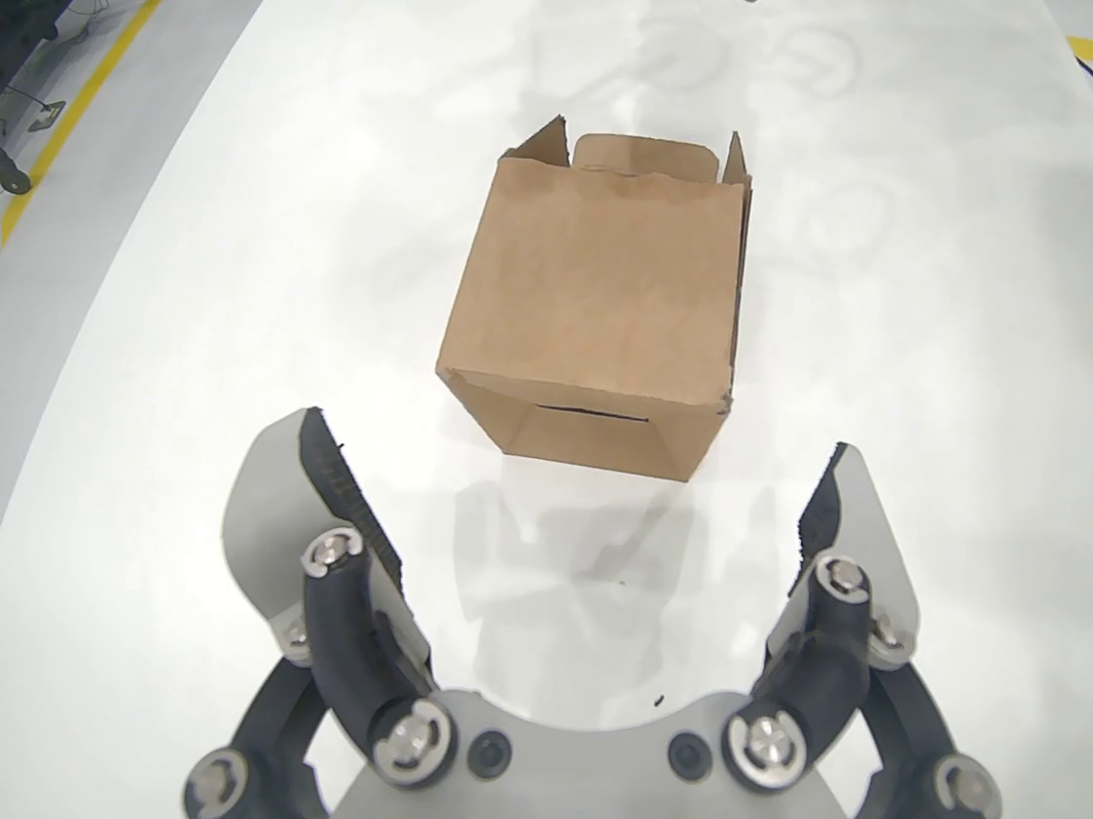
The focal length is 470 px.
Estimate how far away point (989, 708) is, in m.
0.162
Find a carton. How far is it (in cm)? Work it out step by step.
Position in the image: (590, 332)
Edges: (461, 283), (738, 310)
Size in pixels = sqrt((738 - 461)^2 + (310 - 283)^2) = 278 px
Physical size: about 8.0 cm
Distance from the camera = focal length * physical size / size in pixels = 470 * 8.0 / 278 = 13.5 cm
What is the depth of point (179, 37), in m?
1.381
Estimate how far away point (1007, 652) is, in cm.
16.9
